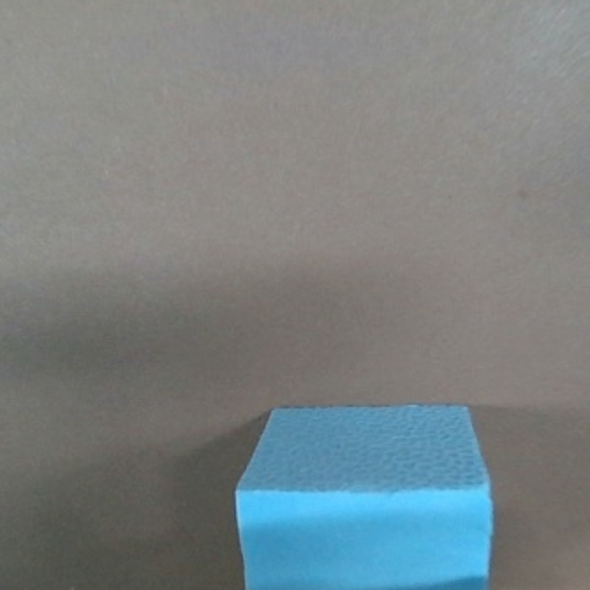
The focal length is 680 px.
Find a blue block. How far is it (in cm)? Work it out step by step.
Position in the image: (365, 504)
Opposite edges: (243, 558), (488, 558)
Apparent size = 488 − 243 = 245 px
Physical size ≈ 5.4 cm
Distance = focal length × physical size / apparent size = 680 × 5.4 / 245 = 15.0 cm
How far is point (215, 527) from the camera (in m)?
0.224
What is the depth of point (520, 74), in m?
0.185
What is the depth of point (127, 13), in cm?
18.4
